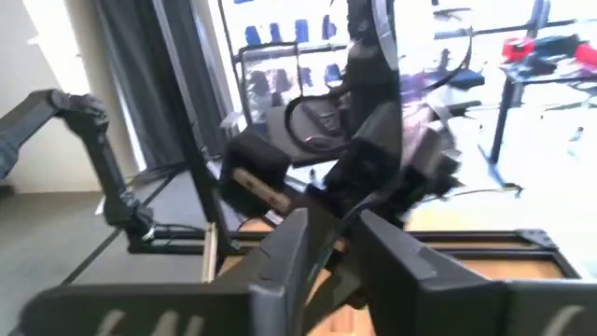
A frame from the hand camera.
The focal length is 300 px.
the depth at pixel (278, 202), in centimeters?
21.9 cm

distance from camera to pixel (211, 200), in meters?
0.675 m

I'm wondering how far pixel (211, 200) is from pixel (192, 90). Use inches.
101.3 in

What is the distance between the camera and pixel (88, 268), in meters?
2.044 m

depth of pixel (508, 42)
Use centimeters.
242.3 cm

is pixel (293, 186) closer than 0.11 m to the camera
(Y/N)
N

